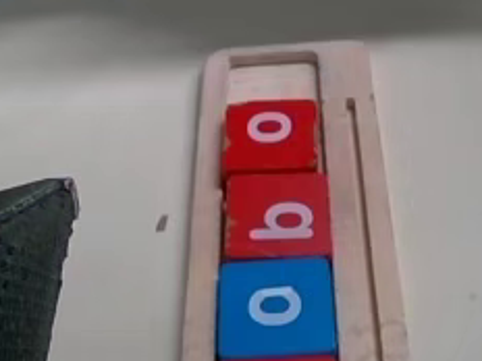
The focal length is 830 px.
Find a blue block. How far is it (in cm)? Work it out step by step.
Pixel: (273, 303)
Opposite edges: (219, 311), (333, 305)
Size in the image = √((333 − 219)² + (311 − 305)²) = 114 px
Physical size ≈ 3.1 cm
Depth = focal length × physical size ÷ size in the image = 830 × 3.1 ÷ 114 = 22.6 cm
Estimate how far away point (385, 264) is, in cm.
23.9
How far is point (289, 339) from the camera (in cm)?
21.8
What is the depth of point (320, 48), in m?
0.307
